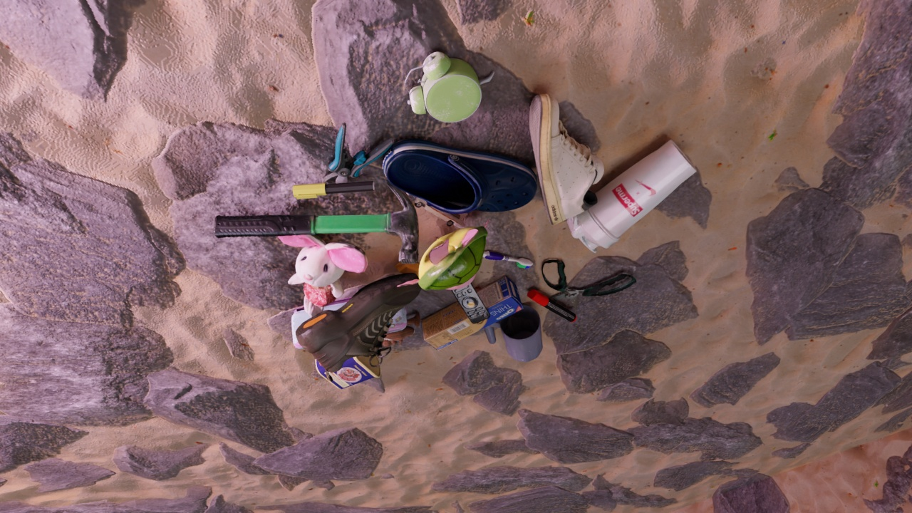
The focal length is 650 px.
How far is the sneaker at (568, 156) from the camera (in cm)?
100.4
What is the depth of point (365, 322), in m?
1.083
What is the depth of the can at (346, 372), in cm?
136.6
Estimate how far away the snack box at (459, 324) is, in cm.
130.6
